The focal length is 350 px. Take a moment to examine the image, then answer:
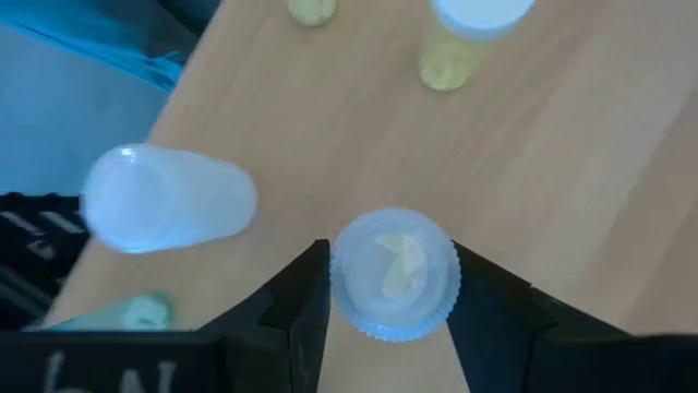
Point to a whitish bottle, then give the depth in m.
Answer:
[169,202], 0.100 m

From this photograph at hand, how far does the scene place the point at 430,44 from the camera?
129 millimetres

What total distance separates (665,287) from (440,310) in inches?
4.92

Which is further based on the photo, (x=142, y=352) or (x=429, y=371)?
(x=429, y=371)

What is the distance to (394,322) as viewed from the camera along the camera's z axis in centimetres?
7.8

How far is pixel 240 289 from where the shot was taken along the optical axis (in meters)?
0.157

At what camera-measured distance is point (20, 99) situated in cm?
122.5

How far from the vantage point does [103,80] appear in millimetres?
1176

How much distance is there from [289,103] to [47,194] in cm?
43.8

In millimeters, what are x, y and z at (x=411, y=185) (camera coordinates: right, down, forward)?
(28, -3, 151)

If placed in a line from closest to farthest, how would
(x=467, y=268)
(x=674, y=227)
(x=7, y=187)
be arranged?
(x=467, y=268) < (x=674, y=227) < (x=7, y=187)

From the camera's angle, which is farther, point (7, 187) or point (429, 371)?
point (7, 187)

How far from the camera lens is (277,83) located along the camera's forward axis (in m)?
0.156

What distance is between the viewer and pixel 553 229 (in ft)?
0.475

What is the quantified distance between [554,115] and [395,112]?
67mm

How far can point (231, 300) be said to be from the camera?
158 mm

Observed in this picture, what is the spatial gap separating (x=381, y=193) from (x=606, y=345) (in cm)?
11.2

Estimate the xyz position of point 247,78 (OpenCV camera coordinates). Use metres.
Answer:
(-0.045, -0.052, 0.158)
